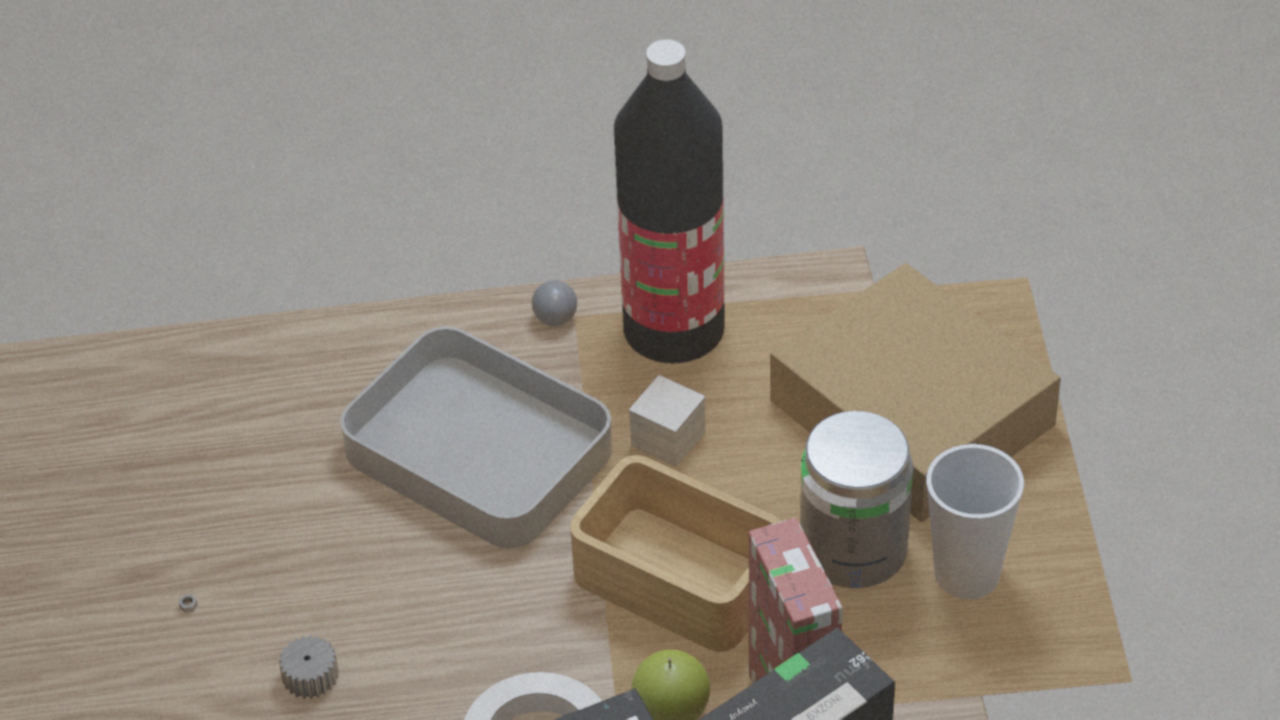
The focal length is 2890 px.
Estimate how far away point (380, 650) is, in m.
2.259
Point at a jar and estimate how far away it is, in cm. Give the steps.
Position in the image: (857, 498)
Edges: (856, 412), (856, 587)
Span in the image = 587 - 412 = 175 px
Actual span: about 14.1 cm
Distance from the camera = focal length * actual span / span in the image = 2890 * 14.1 / 175 = 232.9 cm
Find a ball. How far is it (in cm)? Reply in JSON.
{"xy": [554, 303], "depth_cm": 246.3}
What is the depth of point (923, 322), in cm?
239.9
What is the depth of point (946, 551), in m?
2.236
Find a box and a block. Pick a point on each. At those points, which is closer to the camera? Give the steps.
Box: pixel (786, 597), depth: about 205.9 cm
Block: pixel (667, 421), depth: about 235.3 cm
Depths: 205.9 < 235.3
Closer to the camera: box
